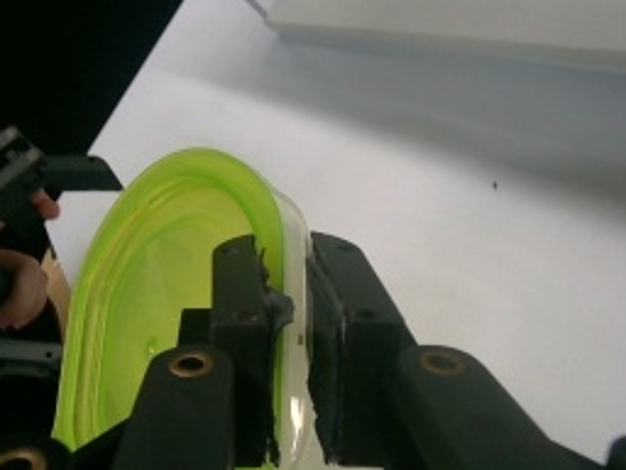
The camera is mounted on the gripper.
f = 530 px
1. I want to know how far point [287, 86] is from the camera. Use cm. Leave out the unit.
30.7
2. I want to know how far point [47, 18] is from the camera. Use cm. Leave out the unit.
98.1
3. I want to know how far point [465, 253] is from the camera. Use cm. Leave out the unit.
19.4
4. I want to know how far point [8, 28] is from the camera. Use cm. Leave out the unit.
95.2
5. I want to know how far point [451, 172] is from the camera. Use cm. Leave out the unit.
21.2
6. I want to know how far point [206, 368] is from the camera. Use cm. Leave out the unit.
6.9
